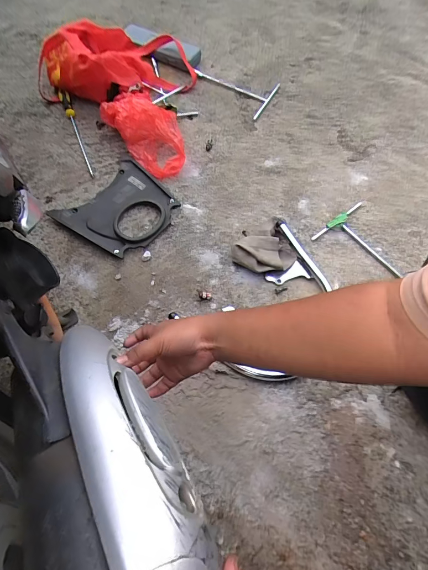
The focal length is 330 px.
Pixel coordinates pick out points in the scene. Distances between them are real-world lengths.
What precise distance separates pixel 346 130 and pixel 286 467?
0.926m

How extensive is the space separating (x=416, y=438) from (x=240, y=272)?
496 mm

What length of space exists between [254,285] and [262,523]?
0.467 m

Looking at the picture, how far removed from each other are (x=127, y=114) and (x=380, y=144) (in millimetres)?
726

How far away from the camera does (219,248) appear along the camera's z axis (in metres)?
0.829

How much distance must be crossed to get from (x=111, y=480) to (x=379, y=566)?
0.569 m

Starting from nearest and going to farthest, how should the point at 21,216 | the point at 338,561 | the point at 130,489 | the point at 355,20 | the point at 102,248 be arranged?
the point at 130,489 → the point at 21,216 → the point at 338,561 → the point at 102,248 → the point at 355,20

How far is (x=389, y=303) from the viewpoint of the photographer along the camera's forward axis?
338mm

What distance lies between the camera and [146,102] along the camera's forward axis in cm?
90.9

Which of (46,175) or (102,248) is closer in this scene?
(102,248)

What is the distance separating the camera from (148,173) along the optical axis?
0.892 m

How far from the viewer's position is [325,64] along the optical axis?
3.679 ft

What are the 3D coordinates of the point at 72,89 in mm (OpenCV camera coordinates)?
(-409, -567, 968)

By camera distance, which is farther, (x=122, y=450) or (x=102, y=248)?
(x=102, y=248)

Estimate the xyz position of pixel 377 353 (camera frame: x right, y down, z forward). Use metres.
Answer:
(0.162, 0.068, 0.333)

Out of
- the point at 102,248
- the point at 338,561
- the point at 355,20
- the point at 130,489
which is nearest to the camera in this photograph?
the point at 130,489

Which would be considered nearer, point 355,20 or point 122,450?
point 122,450

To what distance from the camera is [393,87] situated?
3.572 ft

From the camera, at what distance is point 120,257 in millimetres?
811

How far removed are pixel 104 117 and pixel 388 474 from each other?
108.7cm

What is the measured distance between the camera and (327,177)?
0.919 meters

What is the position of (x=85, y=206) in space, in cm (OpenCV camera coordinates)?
(-33.2, -20.3, 86.9)

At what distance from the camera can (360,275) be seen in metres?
0.798
